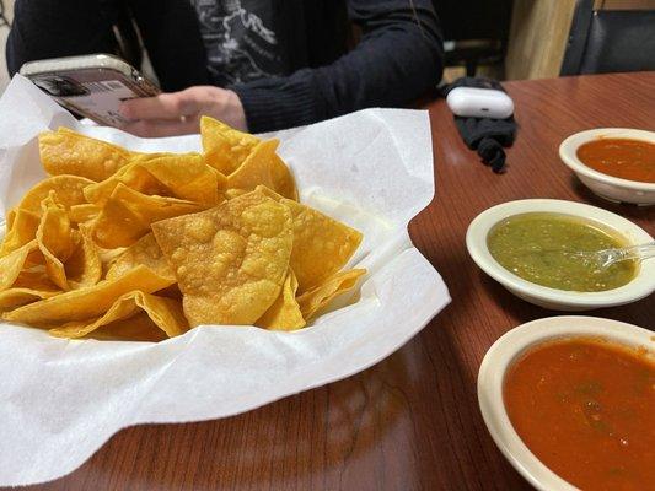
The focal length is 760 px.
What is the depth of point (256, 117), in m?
0.733
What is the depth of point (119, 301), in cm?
44.4
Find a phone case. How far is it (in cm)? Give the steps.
Position in the image: (90, 85)
Opposite edges: (21, 71), (157, 92)
Size in the image = √((157 - 21)² + (92 - 71)²) = 138 px
Actual size ≈ 10.8 cm
Distance from the camera = focal length × actual size / size in the image = 760 × 10.8 / 138 = 59.5 cm
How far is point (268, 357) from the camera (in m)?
0.413
